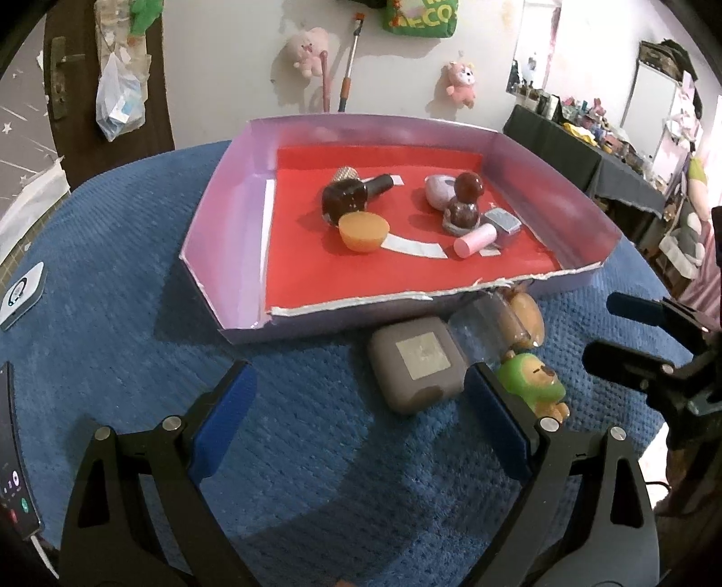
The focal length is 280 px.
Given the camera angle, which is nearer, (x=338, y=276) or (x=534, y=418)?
(x=534, y=418)

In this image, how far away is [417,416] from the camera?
0.131m

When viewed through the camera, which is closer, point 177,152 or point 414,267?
point 414,267

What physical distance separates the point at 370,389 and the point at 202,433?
92 mm

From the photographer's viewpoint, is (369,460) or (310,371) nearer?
(369,460)

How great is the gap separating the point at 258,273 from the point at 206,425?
13.0 centimetres

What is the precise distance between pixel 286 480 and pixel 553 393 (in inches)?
5.33

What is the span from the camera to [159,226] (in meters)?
0.217

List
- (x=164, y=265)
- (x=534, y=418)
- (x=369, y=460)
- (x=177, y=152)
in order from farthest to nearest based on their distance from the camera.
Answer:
(x=177, y=152) → (x=164, y=265) → (x=369, y=460) → (x=534, y=418)

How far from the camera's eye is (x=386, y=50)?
3.043 ft

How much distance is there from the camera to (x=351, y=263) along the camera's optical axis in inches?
7.79

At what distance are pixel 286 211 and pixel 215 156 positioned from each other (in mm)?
206

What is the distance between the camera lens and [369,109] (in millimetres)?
1159

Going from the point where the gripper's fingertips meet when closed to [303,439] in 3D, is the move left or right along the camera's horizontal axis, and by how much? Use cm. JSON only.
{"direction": "left", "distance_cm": 2.6}

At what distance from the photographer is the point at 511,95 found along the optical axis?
3.708 ft

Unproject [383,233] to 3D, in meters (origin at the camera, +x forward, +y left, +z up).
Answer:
(0.199, -0.018, 0.040)

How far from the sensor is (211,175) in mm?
287

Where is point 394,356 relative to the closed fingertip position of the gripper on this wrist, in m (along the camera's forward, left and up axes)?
(0.004, -0.018, 0.001)

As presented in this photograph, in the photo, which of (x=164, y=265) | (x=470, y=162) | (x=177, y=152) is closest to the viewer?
(x=164, y=265)

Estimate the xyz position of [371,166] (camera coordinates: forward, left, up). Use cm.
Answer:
(30.1, -1.5, 14.1)

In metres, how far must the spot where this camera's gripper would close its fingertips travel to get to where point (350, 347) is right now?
0.025

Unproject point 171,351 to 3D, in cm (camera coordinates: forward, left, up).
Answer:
(13.9, 11.4, -3.8)

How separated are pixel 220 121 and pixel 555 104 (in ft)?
5.901

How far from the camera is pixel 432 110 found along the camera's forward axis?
1.199 metres

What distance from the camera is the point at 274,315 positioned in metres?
0.116

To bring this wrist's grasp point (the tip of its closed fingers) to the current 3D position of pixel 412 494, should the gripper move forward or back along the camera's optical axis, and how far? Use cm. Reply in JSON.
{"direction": "back", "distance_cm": 2.8}

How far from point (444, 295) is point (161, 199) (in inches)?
12.24
